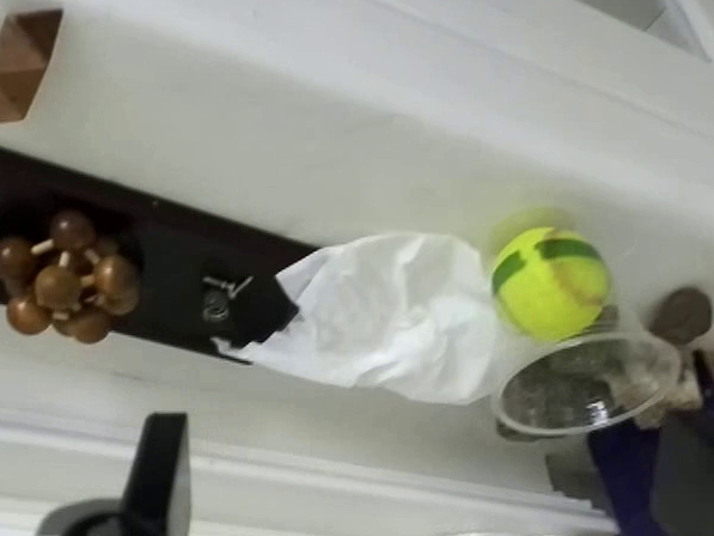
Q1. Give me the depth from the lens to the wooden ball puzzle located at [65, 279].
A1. 17.0 in

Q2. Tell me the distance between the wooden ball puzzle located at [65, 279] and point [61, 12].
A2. 5.1 in

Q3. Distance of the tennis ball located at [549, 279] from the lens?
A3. 19.4 in

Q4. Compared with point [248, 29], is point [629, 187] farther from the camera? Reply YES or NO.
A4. YES

